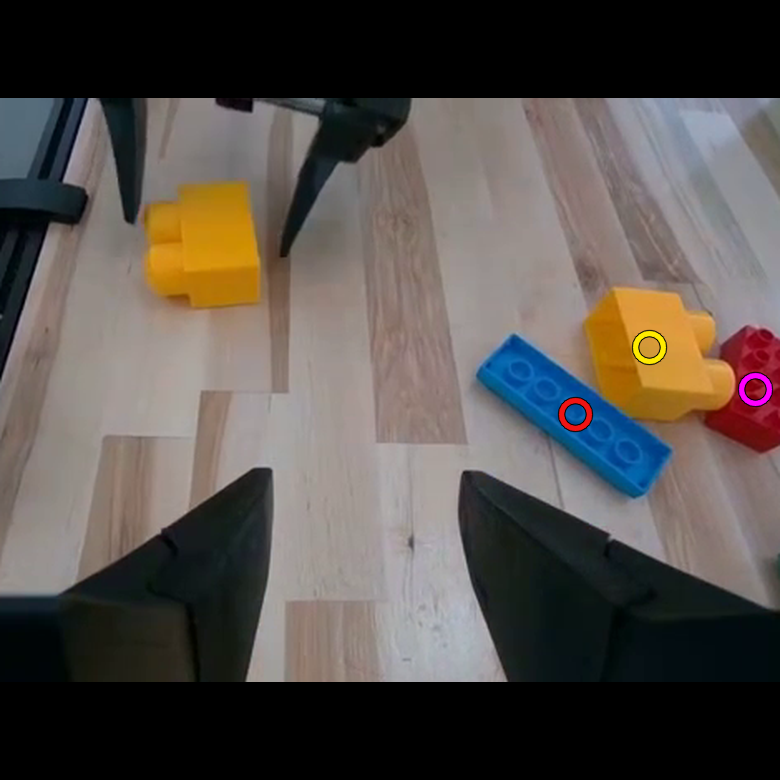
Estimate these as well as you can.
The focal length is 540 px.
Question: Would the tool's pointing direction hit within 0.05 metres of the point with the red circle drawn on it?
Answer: no

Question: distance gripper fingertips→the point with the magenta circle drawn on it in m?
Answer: approximately 0.277 metres

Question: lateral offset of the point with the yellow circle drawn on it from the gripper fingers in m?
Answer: right 0.158 metres

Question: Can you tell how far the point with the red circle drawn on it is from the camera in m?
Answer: approximately 0.273 metres

